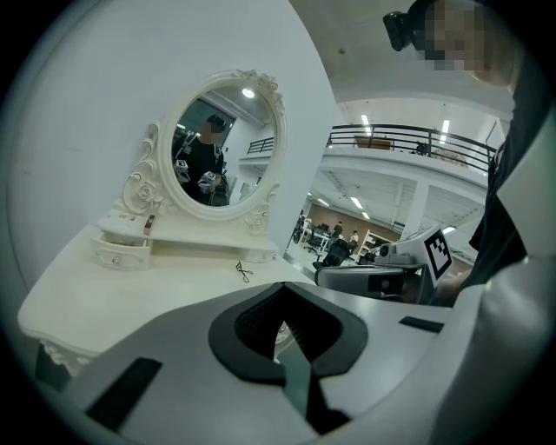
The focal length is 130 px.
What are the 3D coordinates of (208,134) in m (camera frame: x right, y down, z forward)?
(-0.283, -0.348, 0.437)

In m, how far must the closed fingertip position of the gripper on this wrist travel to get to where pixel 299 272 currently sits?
0.649

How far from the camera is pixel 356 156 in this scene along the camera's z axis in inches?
95.28

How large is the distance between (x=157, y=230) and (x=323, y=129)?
3.731 feet

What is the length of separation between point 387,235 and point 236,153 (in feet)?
19.234

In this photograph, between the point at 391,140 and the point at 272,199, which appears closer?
the point at 272,199

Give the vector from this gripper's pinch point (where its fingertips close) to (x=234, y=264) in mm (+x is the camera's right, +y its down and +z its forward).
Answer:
(-202, 138, 424)

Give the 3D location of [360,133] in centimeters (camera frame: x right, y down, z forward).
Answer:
(198.6, -214.0, 257.5)

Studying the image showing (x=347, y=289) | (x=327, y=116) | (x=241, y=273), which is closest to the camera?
(x=347, y=289)

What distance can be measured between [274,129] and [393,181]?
2.920 m

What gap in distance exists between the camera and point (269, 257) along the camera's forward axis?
0.672 metres

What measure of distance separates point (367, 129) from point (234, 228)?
3804 millimetres

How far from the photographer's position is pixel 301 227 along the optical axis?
185.26 inches

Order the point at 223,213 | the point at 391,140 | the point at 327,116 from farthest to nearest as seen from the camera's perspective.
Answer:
1. the point at 391,140
2. the point at 327,116
3. the point at 223,213

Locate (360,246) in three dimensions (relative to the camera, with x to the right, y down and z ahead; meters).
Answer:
(3.210, 1.034, 4.682)

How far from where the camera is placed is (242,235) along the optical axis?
66.3 cm

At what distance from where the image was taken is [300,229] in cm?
470.6

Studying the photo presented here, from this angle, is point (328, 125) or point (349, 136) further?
point (349, 136)

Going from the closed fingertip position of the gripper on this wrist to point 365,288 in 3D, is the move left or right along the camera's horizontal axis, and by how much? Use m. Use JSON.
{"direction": "right", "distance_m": 0.083}

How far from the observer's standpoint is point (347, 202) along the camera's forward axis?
168.67 inches

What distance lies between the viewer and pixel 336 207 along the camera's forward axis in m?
4.778

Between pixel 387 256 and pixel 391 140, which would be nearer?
pixel 387 256

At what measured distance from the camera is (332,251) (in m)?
2.869

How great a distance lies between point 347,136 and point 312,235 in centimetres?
334.2

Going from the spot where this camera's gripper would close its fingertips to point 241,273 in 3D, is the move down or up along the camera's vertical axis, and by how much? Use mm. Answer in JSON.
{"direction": "down", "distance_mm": 160}

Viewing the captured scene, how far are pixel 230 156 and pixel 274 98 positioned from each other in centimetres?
36.0

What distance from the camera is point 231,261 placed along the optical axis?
55.2 centimetres
